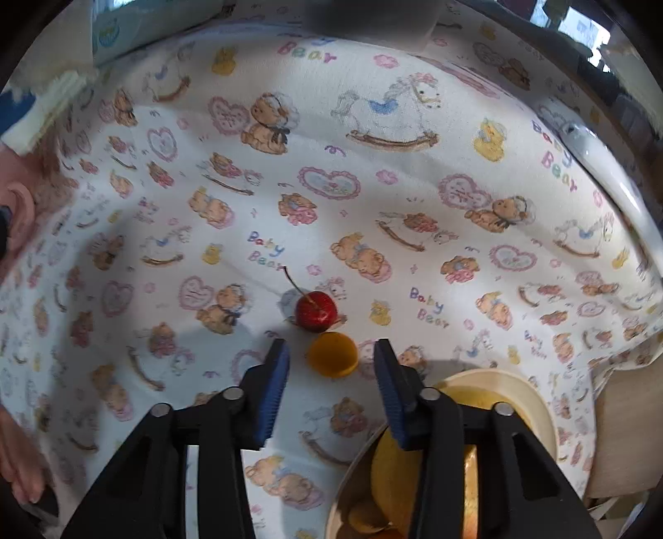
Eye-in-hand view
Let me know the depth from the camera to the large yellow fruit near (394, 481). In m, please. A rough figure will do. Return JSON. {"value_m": 0.08}
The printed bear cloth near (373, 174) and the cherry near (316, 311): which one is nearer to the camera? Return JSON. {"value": "printed bear cloth"}
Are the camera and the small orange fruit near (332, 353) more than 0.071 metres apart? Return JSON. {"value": true}
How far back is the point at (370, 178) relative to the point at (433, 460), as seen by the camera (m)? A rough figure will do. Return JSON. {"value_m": 0.08}
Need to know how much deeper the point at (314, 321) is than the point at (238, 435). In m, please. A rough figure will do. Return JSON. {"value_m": 0.09}
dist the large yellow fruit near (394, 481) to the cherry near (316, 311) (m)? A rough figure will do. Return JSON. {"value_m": 0.10}
